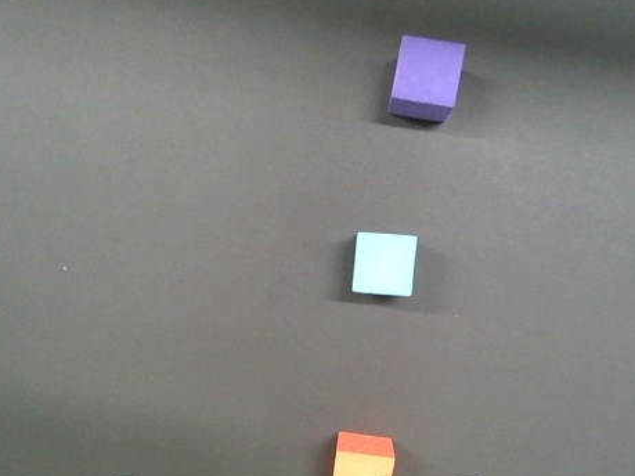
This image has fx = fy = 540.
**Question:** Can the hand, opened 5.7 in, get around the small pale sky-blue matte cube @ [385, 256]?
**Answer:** yes

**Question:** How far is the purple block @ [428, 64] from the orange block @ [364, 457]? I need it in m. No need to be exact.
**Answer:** approx 0.39 m

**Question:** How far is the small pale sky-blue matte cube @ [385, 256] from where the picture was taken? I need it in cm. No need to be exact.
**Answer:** The depth is 52 cm.

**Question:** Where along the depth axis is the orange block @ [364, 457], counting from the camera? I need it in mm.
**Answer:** 547 mm from the camera.

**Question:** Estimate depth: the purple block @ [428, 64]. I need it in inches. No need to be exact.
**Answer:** Estimated at 20 in.

